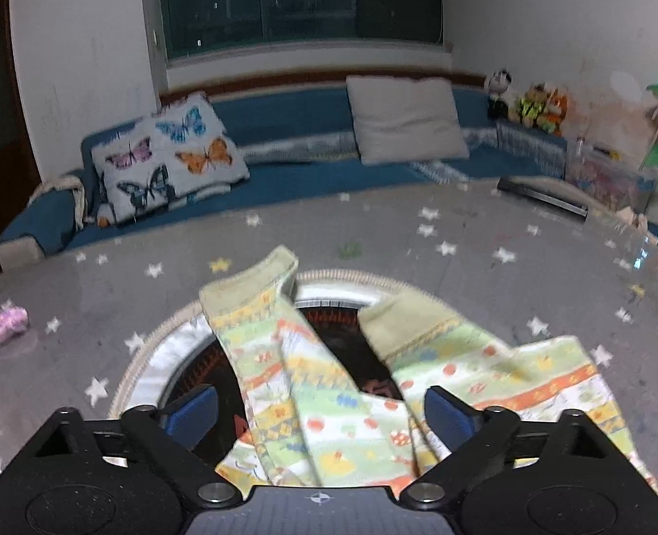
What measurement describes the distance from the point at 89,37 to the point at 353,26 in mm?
1824

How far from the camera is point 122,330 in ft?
1.011

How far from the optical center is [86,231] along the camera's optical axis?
50.02 inches

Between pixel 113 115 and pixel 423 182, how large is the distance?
5.307 feet

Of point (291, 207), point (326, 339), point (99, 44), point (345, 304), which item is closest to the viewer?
point (326, 339)

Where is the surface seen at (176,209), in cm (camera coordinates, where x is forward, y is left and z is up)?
(136.8, 62.2, 25.0)

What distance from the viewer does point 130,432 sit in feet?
0.250

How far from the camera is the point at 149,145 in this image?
1.368m

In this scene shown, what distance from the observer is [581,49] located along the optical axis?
128.3cm

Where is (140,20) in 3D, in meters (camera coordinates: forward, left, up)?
(1.330, 0.949, 1.310)

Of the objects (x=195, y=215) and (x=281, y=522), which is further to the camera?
(x=195, y=215)

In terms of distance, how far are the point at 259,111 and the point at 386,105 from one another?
2.069 feet

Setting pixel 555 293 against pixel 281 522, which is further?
pixel 555 293

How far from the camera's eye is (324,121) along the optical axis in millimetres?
1752

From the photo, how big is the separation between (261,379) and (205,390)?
0.131m

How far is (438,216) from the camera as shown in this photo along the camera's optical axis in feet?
1.547

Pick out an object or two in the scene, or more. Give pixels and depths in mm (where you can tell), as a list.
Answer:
- butterfly pillow (169, 154): 1379 mm
- white pillow (405, 118): 1696 mm
- blue sofa (300, 176): 1591 mm
- pink toy (8, 322)

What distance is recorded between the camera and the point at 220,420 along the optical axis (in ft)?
0.757
